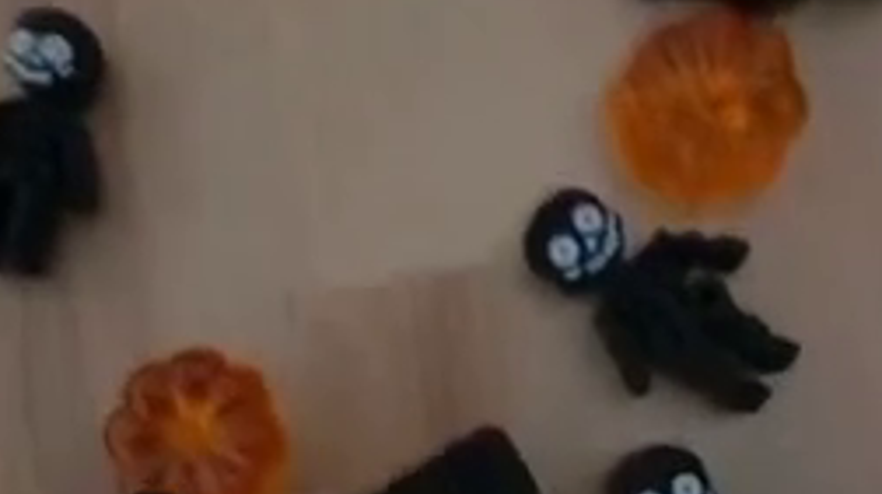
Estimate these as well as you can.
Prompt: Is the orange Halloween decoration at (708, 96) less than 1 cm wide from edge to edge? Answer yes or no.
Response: no

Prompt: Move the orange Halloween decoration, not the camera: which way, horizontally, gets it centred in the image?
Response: left

